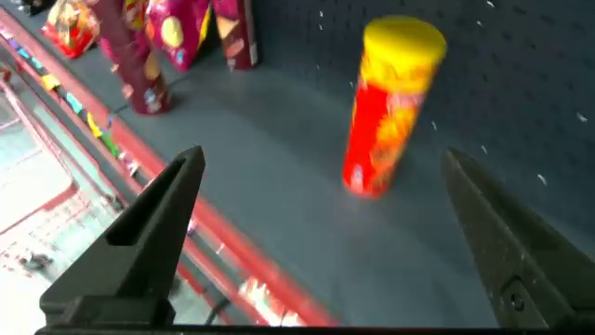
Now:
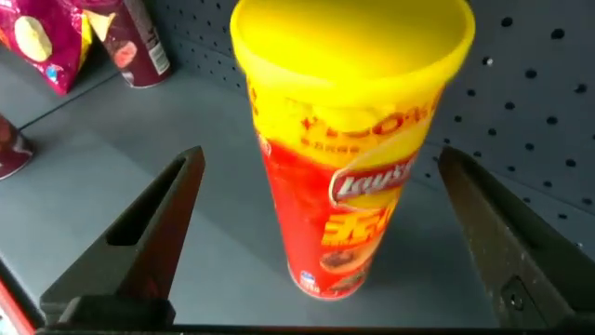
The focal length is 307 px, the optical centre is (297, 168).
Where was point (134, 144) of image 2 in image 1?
[238, 107]
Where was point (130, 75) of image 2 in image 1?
[233, 63]
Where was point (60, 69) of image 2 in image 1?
[186, 54]
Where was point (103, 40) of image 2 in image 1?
[224, 37]
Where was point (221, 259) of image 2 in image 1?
[301, 174]
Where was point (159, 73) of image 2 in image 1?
[252, 63]
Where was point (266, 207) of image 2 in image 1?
[327, 151]
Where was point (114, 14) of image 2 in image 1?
[238, 21]
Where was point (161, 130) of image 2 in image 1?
[254, 100]
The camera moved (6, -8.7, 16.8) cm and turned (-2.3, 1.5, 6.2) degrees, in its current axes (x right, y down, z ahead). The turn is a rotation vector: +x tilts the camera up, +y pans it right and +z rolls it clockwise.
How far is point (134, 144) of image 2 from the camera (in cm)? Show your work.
Match in image 1: (238, 107)
Lens distortion: small
With the camera's turn undone = (238, 107) rotated by (2.3, -1.5, -6.2) degrees = (222, 101)
Shift in x = 222 - 134 = 88 px
Pixels from centre = 222 - 297 = -75 px
Depth = (focal length * move right - pixels from centre * move ahead) / shift = (307 * 6 - (-75) * 16.8) / 88 = (1842 - (-1260)) / 88 = 3102 / 88 = 35.2 cm
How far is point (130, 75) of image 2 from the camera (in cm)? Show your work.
Match in image 1: (233, 63)
Lens distortion: small
With the camera's turn undone = (233, 63) rotated by (2.3, -1.5, -6.2) degrees = (212, 57)
Shift in x = 212 - 130 = 82 px
Pixels from centre = 212 - 297 = -85 px
Depth = (focal length * move right - pixels from centre * move ahead) / shift = (307 * 6 - (-85) * 16.8) / 82 = (1842 - (-1428)) / 82 = 3270 / 82 = 39.9 cm
